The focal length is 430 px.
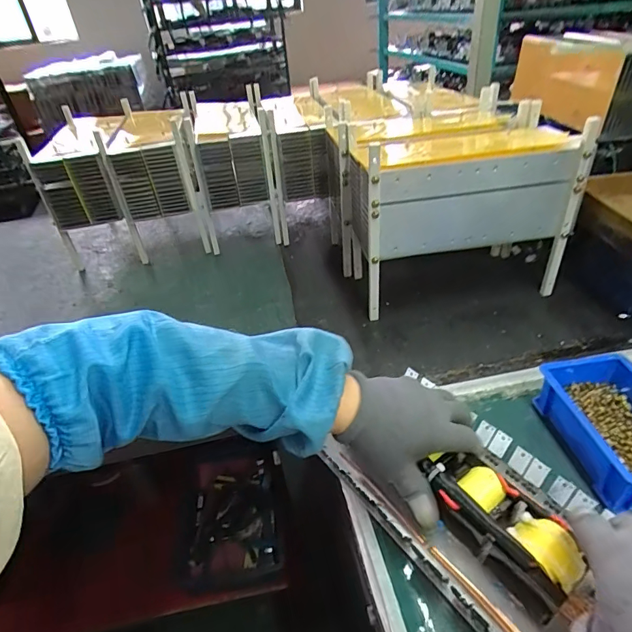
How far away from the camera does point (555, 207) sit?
1.916 ft

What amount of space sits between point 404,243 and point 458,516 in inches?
13.70

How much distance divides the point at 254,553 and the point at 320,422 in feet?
2.241

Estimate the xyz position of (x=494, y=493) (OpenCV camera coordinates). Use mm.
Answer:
(150, 149, 359)

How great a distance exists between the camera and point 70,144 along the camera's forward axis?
1.072 metres

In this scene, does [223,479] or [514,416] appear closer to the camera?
[514,416]

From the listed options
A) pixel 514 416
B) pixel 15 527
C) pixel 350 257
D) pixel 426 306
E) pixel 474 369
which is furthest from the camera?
pixel 350 257

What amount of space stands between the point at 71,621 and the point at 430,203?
3.139 ft

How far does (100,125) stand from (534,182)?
0.870 m

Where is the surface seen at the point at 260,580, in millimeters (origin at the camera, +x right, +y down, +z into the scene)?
(-107, 505, 816)

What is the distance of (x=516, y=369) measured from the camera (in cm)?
54.1

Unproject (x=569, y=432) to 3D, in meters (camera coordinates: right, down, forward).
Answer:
(0.255, 0.117, 0.430)

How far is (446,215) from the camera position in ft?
1.869

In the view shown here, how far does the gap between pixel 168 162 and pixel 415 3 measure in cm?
161.5

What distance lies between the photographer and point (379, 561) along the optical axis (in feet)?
1.204

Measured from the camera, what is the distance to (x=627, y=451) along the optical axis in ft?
1.359

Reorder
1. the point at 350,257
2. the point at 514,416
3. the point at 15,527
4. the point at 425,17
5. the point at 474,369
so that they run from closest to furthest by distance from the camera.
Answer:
the point at 15,527 → the point at 514,416 → the point at 474,369 → the point at 350,257 → the point at 425,17

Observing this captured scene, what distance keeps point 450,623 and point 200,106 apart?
101.2 centimetres

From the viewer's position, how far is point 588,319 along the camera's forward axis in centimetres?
61.5

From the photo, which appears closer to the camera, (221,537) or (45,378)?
(45,378)

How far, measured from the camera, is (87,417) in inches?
10.62

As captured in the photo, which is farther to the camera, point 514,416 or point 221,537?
point 221,537

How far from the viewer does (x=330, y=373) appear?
13.59 inches
